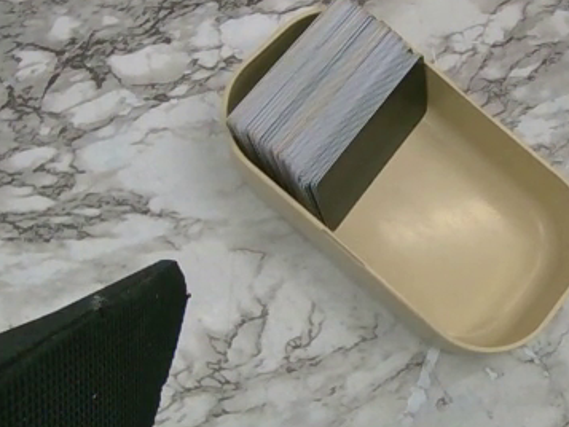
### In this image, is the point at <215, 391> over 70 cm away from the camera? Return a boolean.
False

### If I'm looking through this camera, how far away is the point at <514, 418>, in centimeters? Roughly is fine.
Somewhere near 34 cm.

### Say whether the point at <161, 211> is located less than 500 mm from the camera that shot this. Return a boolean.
True

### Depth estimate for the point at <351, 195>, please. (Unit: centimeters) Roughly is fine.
Close to 35 cm.

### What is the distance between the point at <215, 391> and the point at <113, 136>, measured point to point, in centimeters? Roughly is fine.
I'd say 14 cm.

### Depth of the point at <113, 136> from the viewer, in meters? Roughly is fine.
About 0.37 m from the camera.

